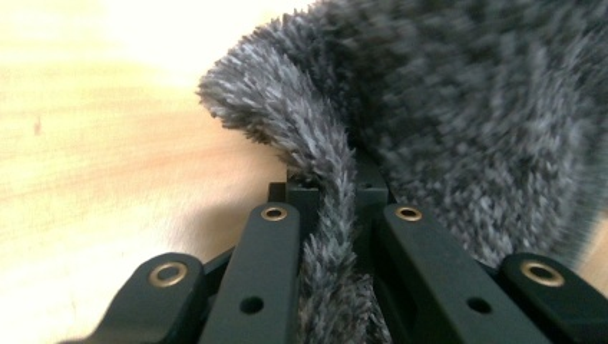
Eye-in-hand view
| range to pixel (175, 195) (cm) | 14.1 |
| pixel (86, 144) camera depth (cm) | 14.0 |
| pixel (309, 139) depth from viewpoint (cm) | 9.1 |
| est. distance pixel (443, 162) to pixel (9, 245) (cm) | 16.2 |
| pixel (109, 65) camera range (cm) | 16.6 |
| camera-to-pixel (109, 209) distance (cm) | 12.9 |
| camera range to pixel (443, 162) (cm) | 11.6 |
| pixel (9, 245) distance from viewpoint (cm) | 11.2 |
